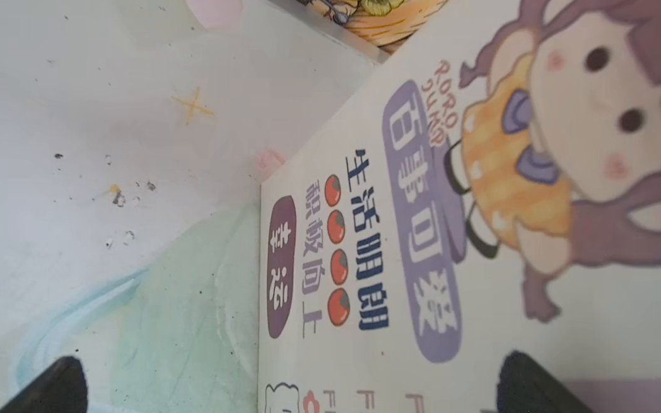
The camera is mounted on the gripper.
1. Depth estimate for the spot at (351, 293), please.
~18.7 cm
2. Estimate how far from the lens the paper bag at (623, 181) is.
~10.3 cm
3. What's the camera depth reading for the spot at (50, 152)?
~22.6 cm
